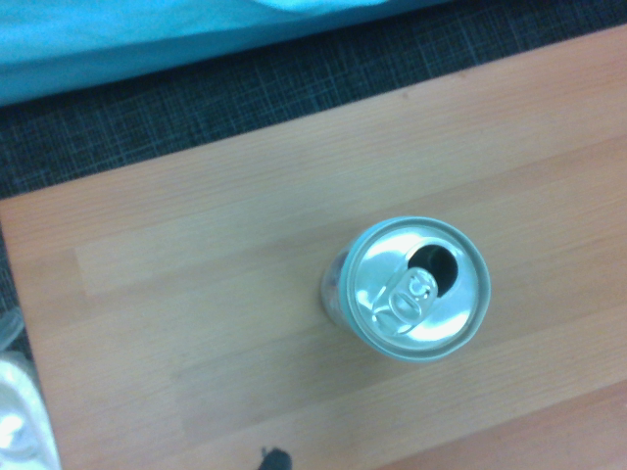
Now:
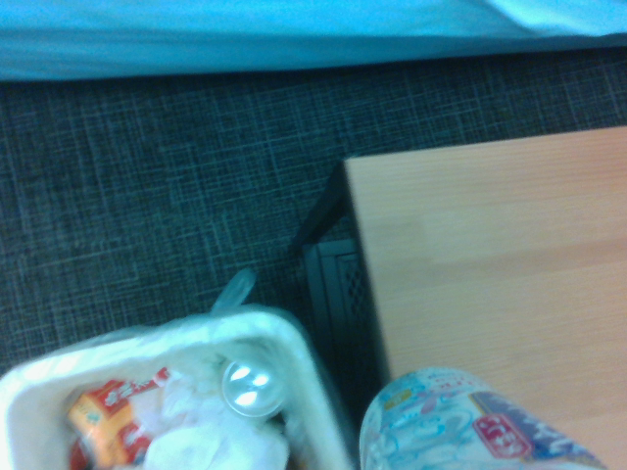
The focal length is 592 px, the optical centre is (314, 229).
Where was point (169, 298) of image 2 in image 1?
hidden
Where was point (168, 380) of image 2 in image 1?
out of view
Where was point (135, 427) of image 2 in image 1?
out of view
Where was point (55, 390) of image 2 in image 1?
out of view
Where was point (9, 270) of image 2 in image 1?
out of view
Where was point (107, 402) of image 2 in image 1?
out of view
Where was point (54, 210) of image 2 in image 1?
out of view
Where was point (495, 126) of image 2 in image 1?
hidden
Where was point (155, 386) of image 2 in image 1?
out of view
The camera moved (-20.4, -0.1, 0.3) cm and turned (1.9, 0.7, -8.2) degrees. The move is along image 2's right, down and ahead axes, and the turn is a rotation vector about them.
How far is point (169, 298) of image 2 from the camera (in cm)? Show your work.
Match in image 1: hidden, so can't triangulate
Depth by eye ≈ 86.2 cm
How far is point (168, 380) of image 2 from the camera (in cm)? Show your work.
Match in image 1: out of view, so can't triangulate
Depth by eye ≈ 54.3 cm
